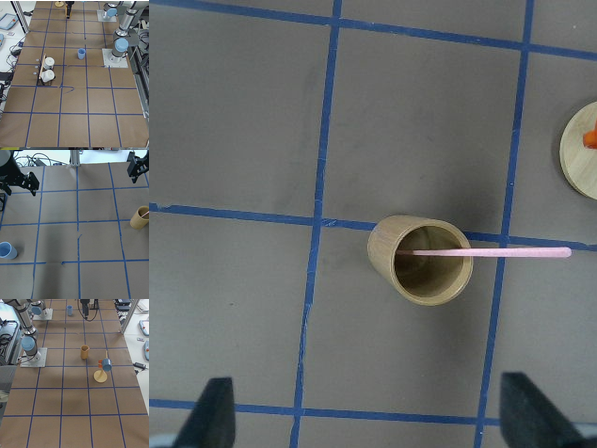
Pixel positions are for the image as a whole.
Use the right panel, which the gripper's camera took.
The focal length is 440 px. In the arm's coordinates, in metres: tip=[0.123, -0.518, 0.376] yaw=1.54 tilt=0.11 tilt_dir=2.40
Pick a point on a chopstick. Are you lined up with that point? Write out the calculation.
Chopstick: at (499, 253)
Spot straight below the gripper: (321, 270)
Gap right in the image ≈ 0.150 m
Gap up in the image ≈ 0.030 m
Image right, in the arm's axes = (cos(yaw), sin(yaw)) = (cos(1.54), sin(1.54)) = (0.031, 1.000)
Image up, in the arm's axes = (-sin(yaw), cos(yaw)) = (-1.000, 0.031)
Move = gap right * image right + gap up * image up = 0.150 * (0.031, 1.000) + 0.030 * (-1.000, 0.031) = (-0.025, 0.151) m
New position = tip + move = (0.123, -0.518) + (-0.025, 0.151) = (0.098, -0.367) m
Length of the move = sqrt((-0.025)^2 + 0.151^2) = 0.153 m
Lined up (within 0.02 m)? 0.153 >= 0.02, so no
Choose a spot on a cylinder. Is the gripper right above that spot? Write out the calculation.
Cylinder: at (420, 262)
Spot straight below the gripper: (321, 270)
Gap right in the image ≈ 0.121 m
Gap up in the image ≈ 0.009 m
Image right, in the arm's axes = (cos(yaw), sin(yaw)) = (cos(1.54), sin(1.54)) = (0.031, 1.000)
Image up, in the arm's axes = (-sin(yaw), cos(yaw)) = (-1.000, 0.031)
Move = gap right * image right + gap up * image up = 0.121 * (0.031, 1.000) + 0.009 * (-1.000, 0.031) = (-0.005, 0.121) m
New position = tip + move = (0.123, -0.518) + (-0.005, 0.121) = (0.118, -0.397) m
Length of the move = sqrt((-0.005)^2 + 0.121^2) = 0.121 m
Lined up (within 0.02 m)? 0.121 >= 0.02, so no
